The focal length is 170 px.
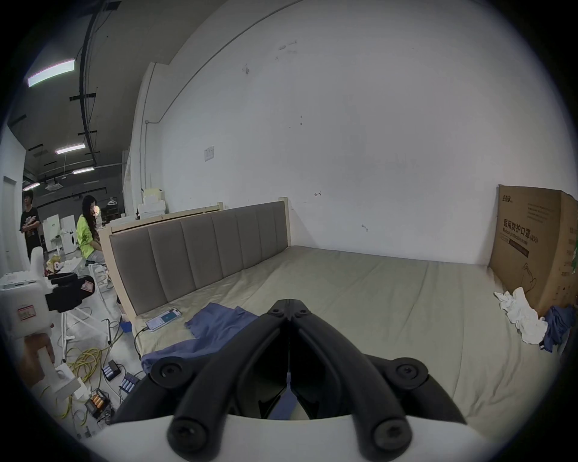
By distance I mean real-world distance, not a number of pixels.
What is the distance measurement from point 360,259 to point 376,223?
0.255 meters

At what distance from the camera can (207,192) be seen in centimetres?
199.5

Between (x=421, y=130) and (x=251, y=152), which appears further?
(x=251, y=152)

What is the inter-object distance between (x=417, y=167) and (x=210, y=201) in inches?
83.80

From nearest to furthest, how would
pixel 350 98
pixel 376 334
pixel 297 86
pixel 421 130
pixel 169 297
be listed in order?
1. pixel 376 334
2. pixel 169 297
3. pixel 421 130
4. pixel 350 98
5. pixel 297 86

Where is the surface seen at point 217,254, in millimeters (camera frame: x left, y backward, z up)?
(370, -831, -119)

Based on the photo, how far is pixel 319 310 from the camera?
0.567m

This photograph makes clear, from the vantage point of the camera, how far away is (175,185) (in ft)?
8.695

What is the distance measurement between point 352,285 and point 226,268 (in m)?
0.650

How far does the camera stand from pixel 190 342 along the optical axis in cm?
39.2

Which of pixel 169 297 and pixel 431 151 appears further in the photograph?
pixel 431 151

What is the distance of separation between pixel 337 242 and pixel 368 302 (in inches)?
25.44

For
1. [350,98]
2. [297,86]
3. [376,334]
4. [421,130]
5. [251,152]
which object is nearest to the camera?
[376,334]

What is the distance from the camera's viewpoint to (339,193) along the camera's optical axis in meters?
1.101

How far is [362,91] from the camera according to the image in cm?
80.7

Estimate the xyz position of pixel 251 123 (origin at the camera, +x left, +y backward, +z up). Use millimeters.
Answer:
(352, -1375, 1009)

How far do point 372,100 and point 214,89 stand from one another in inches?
76.51

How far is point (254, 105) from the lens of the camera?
130.1cm

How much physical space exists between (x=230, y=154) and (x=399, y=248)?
173.0 centimetres

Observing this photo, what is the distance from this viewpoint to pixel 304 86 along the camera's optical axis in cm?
100.5

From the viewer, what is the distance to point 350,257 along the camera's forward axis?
102.3 centimetres

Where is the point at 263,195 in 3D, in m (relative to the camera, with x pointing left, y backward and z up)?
(0.220, -1.475, 0.322)

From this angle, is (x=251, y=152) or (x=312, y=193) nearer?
(x=312, y=193)
